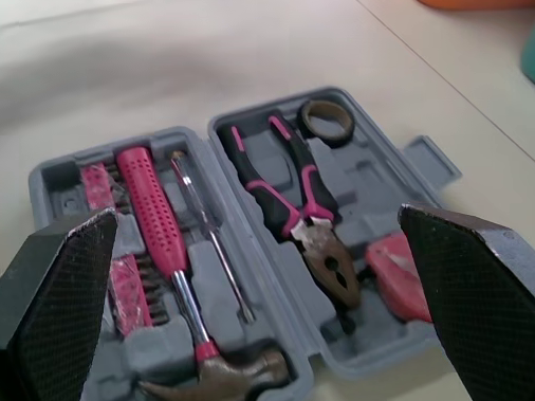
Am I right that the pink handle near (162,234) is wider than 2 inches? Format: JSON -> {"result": false}
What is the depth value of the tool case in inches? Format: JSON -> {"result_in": 11.6}
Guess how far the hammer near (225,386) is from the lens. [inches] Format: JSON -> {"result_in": 8.1}
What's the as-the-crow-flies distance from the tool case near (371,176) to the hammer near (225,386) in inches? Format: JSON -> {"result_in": 6.8}
